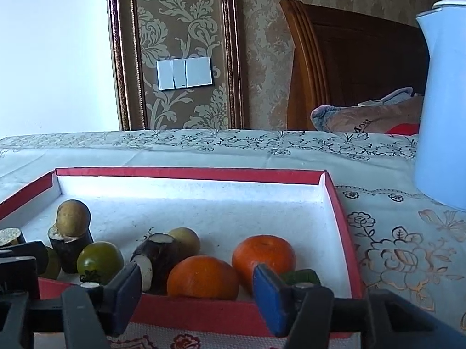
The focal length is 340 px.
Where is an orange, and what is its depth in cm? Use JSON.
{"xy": [200, 276], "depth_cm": 19.0}
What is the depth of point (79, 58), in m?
0.90
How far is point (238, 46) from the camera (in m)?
1.05
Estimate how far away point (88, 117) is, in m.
0.97
